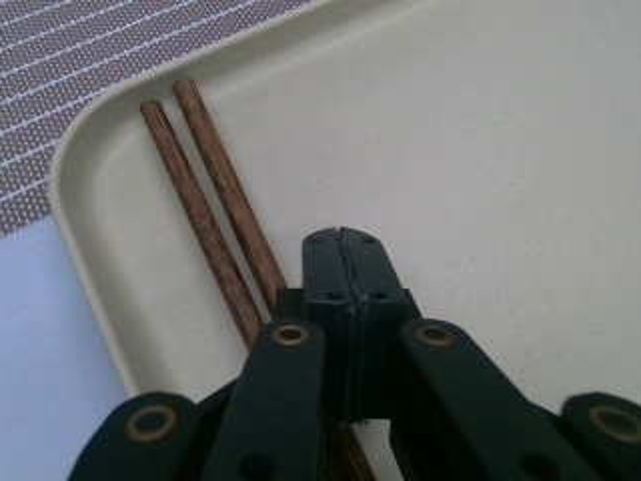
distance camera to the chopsticks seen at [195, 195] (cm): 12
